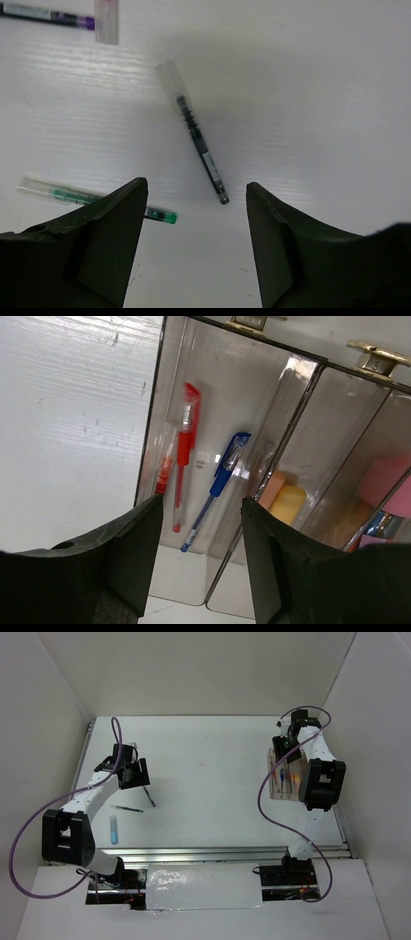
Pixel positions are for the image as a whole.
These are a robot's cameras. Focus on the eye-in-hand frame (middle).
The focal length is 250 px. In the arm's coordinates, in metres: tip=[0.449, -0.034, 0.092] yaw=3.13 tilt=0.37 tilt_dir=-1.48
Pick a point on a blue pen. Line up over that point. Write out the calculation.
Blue pen: pixel (221, 476)
Going straight down, the gripper lands at: (208, 448)
Gap right in the picture ≈ 0.011 m
Gap up in the picture ≈ -0.022 m
Picture right, in the arm's axes = (cos(yaw), sin(yaw)) = (cos(3.13), sin(3.13)) = (-1.000, 0.012)
Picture up, in the arm's axes = (-sin(yaw), cos(yaw)) = (-0.012, -1.000)
Move = gap right × picture right + gap up × picture up = 0.011 × (-1.000, 0.012) + (-0.022) × (-0.012, -1.000) = (-0.011, 0.022) m
Target = tip + move = (0.449, -0.034) + (-0.011, 0.022) = (0.438, -0.012) m
Distance to move = √((-0.011)² + 0.022²) = 0.025 m
Lined up before the move (within 0.02 m)? 0.025 ≥ 0.02, so no
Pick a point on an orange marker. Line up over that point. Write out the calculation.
Orange marker: pixel (272, 490)
Going straight down, the gripper lands at: (208, 448)
Gap right in the picture ≈ 0.054 m
Gap up in the picture ≈ -0.029 m
Picture right, in the arm's axes = (cos(yaw), sin(yaw)) = (cos(3.13), sin(3.13)) = (-1.000, 0.012)
Picture up, in the arm's axes = (-sin(yaw), cos(yaw)) = (-0.012, -1.000)
Move = gap right × picture right + gap up × picture up = 0.054 × (-1.000, 0.012) + (-0.029) × (-0.012, -1.000) = (-0.054, 0.030) m
Target = tip + move = (0.449, -0.034) + (-0.054, 0.030) = (0.395, -0.004) m
Distance to move = √((-0.054)² + 0.030²) = 0.062 m
Lined up before the move (within 0.02 m)? 0.062 ≥ 0.02, so no
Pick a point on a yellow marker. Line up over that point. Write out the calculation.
Yellow marker: pixel (289, 503)
Going straight down, the gripper lands at: (208, 448)
Gap right in the picture ≈ 0.070 m
Gap up in the picture ≈ -0.042 m
Picture right, in the arm's axes = (cos(yaw), sin(yaw)) = (cos(3.13), sin(3.13)) = (-1.000, 0.012)
Picture up, in the arm's axes = (-sin(yaw), cos(yaw)) = (-0.012, -1.000)
Move = gap right × picture right + gap up × picture up = 0.070 × (-1.000, 0.012) + (-0.042) × (-0.012, -1.000) = (-0.069, 0.043) m
Target = tip + move = (0.449, -0.034) + (-0.069, 0.043) = (0.380, 0.009) m
Distance to move = √((-0.069)² + 0.043²) = 0.081 m
Lined up before the move (within 0.02 m)? 0.081 ≥ 0.02, so no
